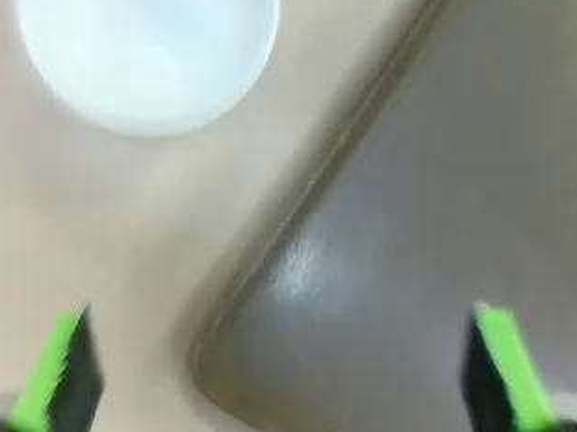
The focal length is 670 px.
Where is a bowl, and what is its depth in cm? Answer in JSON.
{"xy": [145, 2], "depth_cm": 33.0}
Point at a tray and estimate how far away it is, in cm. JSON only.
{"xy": [544, 162], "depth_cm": 37.8}
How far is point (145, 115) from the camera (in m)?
0.330
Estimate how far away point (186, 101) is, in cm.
33.4
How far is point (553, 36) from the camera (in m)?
0.380
